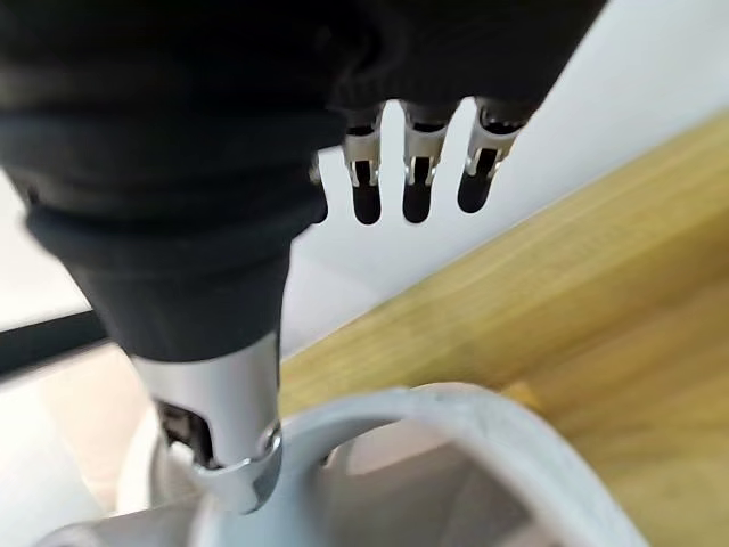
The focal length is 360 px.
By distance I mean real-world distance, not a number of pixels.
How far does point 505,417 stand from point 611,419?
14.9 centimetres

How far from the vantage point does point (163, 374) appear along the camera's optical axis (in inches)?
2.40

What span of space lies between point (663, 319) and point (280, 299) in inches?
9.17

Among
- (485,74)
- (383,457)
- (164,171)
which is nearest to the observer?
(164,171)

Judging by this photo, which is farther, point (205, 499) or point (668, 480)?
point (668, 480)

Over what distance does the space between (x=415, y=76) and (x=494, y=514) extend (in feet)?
0.353

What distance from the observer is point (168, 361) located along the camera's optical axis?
0.059 metres

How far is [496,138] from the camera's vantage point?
124 millimetres

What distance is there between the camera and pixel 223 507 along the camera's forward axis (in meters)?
0.098

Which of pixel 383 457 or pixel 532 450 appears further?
pixel 383 457

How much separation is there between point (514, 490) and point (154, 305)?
0.093 metres

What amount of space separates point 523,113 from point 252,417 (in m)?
0.101

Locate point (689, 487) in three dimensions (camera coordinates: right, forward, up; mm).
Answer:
(186, 192, -107)

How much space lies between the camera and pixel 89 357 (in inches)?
8.86

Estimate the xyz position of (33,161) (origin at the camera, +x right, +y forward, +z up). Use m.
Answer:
(-0.039, 0.044, 0.016)

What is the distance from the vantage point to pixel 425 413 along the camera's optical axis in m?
0.102

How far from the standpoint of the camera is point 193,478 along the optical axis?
0.076 metres

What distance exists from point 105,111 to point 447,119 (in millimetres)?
89

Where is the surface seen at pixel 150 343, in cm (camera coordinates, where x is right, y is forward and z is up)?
(-3.2, 5.7, -0.8)

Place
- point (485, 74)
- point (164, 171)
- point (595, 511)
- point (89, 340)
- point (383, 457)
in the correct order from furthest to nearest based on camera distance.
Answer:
point (89, 340), point (383, 457), point (595, 511), point (485, 74), point (164, 171)

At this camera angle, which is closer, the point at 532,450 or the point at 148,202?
the point at 148,202

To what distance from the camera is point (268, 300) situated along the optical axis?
0.199 feet

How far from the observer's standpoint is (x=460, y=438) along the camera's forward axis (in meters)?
0.094
